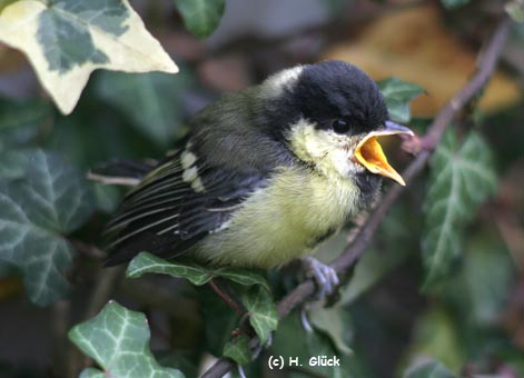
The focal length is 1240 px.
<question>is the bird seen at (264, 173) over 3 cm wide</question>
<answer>Yes.</answer>
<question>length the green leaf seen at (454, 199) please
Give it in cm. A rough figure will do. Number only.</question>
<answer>4</answer>
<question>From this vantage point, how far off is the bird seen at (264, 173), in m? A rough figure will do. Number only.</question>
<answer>0.30</answer>
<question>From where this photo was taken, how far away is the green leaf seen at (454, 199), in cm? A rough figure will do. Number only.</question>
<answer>33</answer>
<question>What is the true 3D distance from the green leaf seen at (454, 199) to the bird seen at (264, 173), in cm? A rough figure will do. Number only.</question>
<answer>6</answer>
